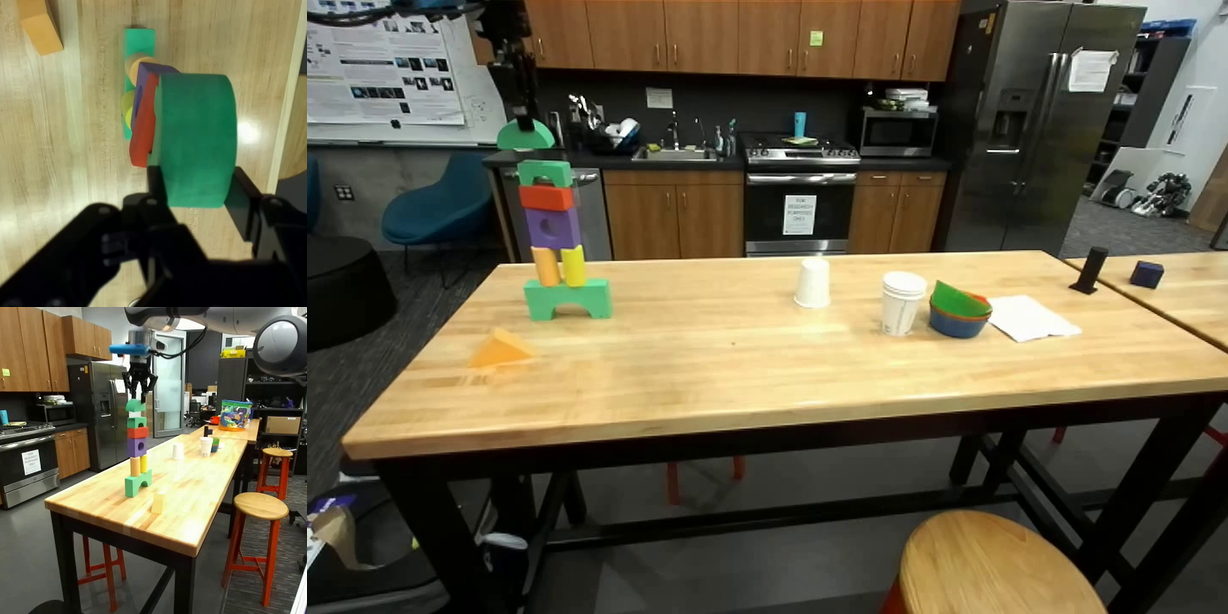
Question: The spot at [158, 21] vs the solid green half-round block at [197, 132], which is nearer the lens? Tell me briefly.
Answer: That would be the solid green half-round block at [197, 132].

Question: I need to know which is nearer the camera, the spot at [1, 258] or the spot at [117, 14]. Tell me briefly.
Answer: Should be the spot at [117, 14].

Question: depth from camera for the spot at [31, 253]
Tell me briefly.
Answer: It's about 60.8 cm away.

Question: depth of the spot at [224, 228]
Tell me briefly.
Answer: Somewhere near 67.1 cm.

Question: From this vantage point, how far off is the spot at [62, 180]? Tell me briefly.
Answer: It's about 56.1 cm away.

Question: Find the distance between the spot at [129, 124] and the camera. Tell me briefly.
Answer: Its depth is about 37.7 cm.

